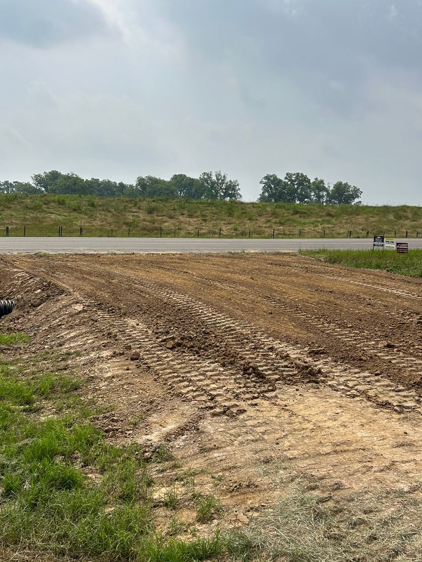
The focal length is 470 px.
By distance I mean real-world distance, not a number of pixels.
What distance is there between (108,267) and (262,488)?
1268cm

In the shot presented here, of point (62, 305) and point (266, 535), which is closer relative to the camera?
point (266, 535)

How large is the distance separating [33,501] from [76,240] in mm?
27512

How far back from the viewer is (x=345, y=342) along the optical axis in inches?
292

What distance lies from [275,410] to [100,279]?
8.94 meters

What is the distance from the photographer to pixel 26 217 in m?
43.0

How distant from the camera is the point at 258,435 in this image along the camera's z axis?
4521mm

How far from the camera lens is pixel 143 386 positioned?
5.83m

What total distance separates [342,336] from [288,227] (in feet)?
135

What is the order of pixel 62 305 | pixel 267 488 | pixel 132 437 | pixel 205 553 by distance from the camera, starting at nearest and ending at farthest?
pixel 205 553 → pixel 267 488 → pixel 132 437 → pixel 62 305

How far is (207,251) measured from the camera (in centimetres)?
2542

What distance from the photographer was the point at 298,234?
1653 inches

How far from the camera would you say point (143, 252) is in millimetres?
23680

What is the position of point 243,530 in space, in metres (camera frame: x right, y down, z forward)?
(0.23, 1.76, 3.23)

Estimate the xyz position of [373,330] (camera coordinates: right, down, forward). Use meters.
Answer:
(2.84, 0.87, 8.07)

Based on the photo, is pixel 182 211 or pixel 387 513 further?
pixel 182 211

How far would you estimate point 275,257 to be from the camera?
20.7 m

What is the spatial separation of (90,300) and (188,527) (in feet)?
25.0

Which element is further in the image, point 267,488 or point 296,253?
point 296,253

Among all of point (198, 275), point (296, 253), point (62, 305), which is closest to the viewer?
point (62, 305)

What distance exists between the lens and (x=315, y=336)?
7.78 metres

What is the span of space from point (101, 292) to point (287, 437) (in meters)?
7.70

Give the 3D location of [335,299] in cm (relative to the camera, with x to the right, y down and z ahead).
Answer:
(283, 42, 1058)
